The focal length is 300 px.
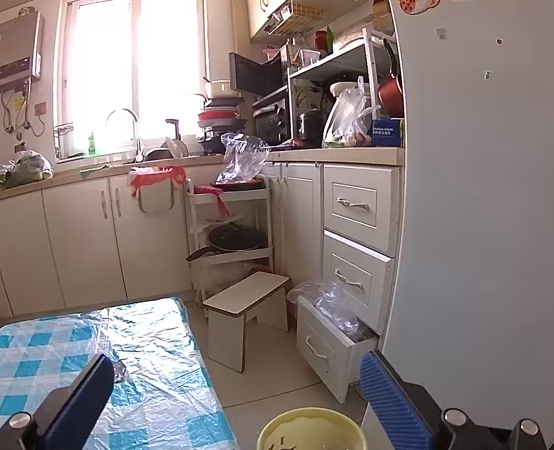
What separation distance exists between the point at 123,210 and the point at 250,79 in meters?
1.069

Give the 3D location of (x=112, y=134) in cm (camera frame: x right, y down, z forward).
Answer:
(-106.0, -64.6, 174.5)

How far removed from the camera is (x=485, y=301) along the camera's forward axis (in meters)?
0.334

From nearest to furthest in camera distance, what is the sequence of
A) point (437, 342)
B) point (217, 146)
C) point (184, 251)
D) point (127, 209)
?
1. point (437, 342)
2. point (127, 209)
3. point (184, 251)
4. point (217, 146)

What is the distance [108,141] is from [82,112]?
1.083 feet

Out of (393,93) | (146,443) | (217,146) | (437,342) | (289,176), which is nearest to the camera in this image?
(146,443)

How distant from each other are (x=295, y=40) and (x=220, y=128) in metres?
0.732

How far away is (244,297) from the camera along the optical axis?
1.099 m

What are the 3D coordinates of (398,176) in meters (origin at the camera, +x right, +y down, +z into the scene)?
(0.289, -0.121, 0.674)

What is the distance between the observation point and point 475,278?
0.352 metres

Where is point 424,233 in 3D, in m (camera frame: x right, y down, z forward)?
(0.232, 0.005, 0.437)

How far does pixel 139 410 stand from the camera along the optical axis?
1.120ft

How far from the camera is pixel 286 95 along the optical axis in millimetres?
1499

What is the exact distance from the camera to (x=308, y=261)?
3.682 feet

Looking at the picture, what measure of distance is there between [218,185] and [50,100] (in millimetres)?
1436

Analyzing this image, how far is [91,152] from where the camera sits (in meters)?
1.693

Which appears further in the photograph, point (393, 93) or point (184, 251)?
point (184, 251)

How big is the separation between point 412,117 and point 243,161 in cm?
92.1

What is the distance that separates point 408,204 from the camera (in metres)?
0.465

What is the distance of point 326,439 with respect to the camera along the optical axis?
0.545 meters

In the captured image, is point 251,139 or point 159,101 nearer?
point 251,139

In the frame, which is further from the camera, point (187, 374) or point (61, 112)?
point (61, 112)

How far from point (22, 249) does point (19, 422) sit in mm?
1664
